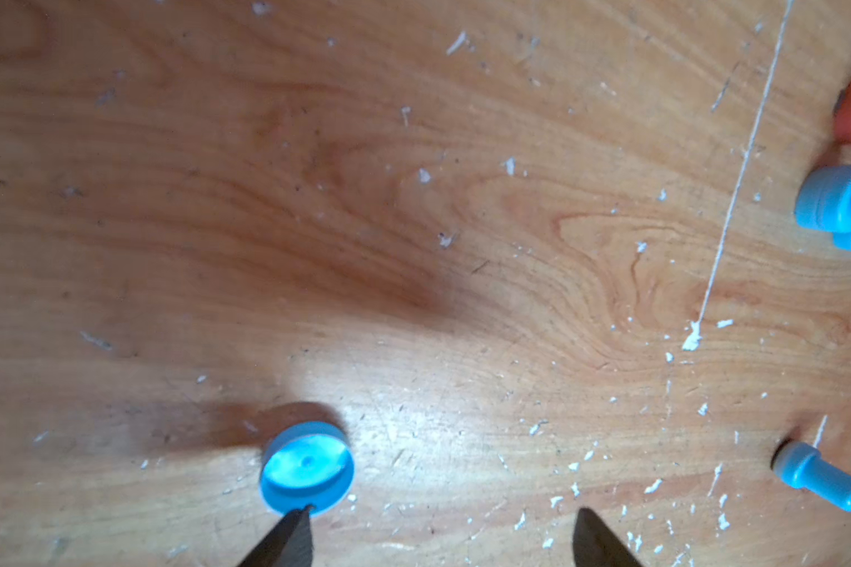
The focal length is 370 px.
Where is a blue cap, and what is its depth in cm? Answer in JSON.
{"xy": [308, 468], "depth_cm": 11.2}
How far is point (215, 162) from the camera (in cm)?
8.4
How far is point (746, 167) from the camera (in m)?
0.148
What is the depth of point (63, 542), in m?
0.096
